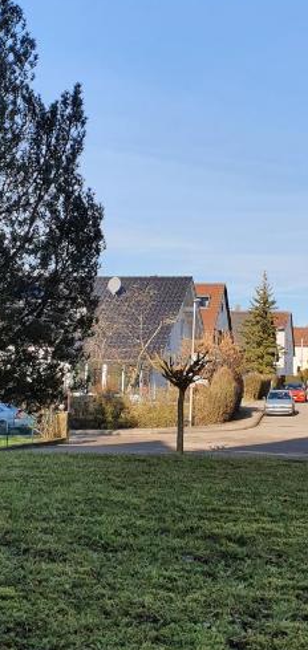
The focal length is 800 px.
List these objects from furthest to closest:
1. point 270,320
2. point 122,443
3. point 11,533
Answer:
point 270,320
point 122,443
point 11,533

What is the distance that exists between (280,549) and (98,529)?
1.14 metres

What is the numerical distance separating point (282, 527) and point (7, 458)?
14.3 ft

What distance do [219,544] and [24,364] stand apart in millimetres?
8703

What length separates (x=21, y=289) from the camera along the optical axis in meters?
12.7

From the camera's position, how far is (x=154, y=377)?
32794 mm

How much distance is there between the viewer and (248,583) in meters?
4.06

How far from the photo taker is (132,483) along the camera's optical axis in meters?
6.76

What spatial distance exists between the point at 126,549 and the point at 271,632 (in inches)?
55.4

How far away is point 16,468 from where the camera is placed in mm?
7613

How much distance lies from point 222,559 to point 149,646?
1390 mm

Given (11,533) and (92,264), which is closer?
(11,533)

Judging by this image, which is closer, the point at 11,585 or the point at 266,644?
the point at 266,644

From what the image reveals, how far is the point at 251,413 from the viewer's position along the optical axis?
33.9m

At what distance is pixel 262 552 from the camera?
15.2ft

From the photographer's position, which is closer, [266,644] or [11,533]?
[266,644]

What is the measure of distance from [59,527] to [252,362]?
45.0m

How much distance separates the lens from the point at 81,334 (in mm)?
13723

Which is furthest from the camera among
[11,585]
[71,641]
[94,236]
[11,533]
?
[94,236]

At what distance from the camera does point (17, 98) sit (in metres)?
13.0

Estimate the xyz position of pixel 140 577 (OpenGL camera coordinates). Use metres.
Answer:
(-0.07, -1.30, -4.08)

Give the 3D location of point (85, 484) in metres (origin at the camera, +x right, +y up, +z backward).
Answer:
(-0.56, -1.32, -6.60)

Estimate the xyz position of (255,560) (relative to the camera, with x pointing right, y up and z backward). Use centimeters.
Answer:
(57, -133, -447)
